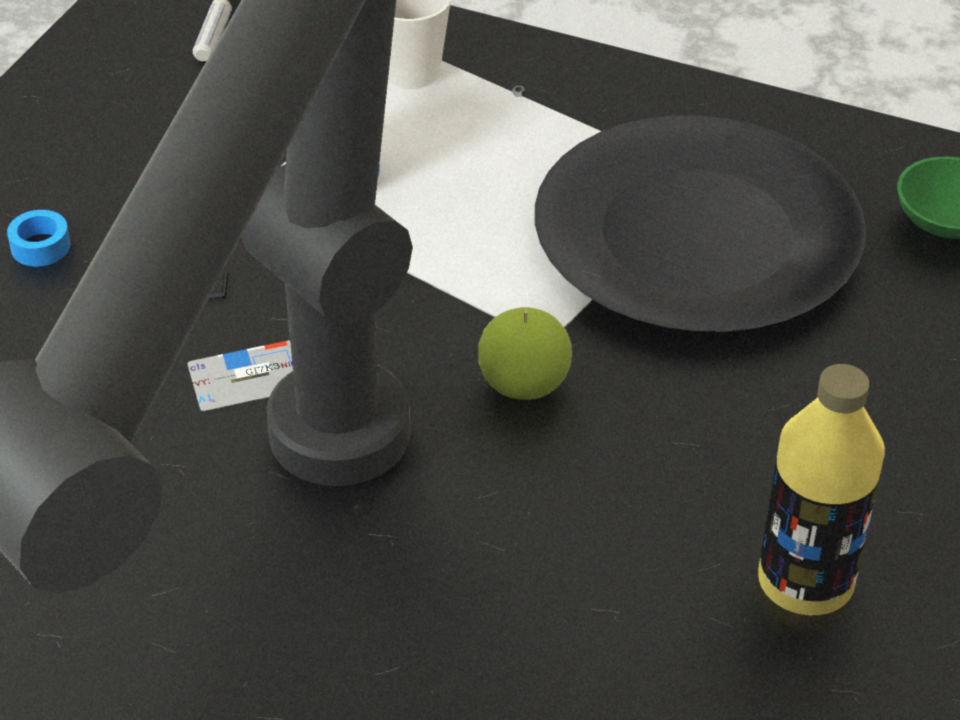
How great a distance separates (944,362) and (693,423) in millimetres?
206

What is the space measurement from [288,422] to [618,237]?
34.2 centimetres

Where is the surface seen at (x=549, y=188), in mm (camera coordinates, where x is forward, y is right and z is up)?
(1582, 57, 141)

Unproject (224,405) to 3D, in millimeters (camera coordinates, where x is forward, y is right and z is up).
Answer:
(1431, -189, -34)

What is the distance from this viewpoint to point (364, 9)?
1137 mm

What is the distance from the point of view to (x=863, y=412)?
119.8 centimetres

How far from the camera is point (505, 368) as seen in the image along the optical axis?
1397 mm

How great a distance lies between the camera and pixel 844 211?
156.5 centimetres

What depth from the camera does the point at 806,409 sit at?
121.3 centimetres

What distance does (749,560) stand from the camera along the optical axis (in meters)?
1.329

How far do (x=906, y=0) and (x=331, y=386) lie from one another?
2.208 metres

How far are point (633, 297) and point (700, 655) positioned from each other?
33.2cm

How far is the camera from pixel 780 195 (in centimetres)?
159.4

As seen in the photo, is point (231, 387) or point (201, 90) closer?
point (201, 90)

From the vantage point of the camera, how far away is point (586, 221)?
5.138 feet

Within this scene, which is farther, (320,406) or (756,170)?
(756,170)

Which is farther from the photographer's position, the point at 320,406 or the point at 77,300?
the point at 320,406

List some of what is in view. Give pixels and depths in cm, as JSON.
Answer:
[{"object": "card", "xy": [240, 375], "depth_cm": 145.3}]
